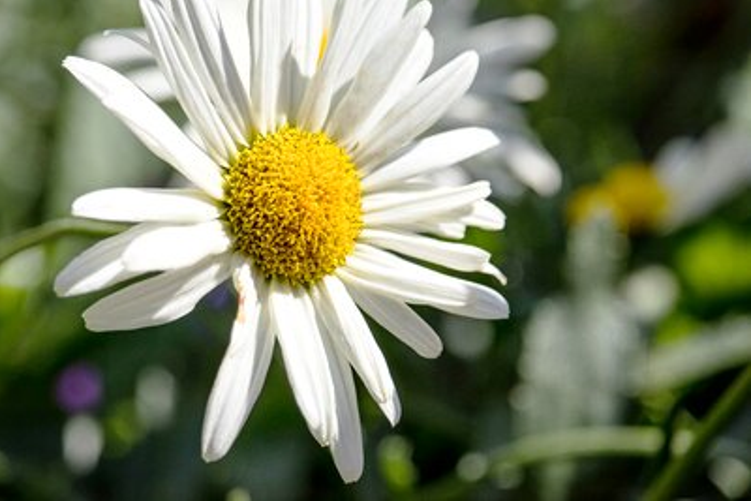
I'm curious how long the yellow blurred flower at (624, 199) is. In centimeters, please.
2.2cm
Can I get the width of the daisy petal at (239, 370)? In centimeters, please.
0.6cm
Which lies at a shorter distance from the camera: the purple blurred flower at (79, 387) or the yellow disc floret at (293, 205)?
the yellow disc floret
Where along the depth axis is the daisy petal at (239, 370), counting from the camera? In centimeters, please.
31.6cm
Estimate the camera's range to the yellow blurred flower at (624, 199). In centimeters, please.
49.3cm
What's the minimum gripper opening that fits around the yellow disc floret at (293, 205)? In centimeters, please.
2.0cm
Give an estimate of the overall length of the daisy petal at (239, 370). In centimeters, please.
2.7cm
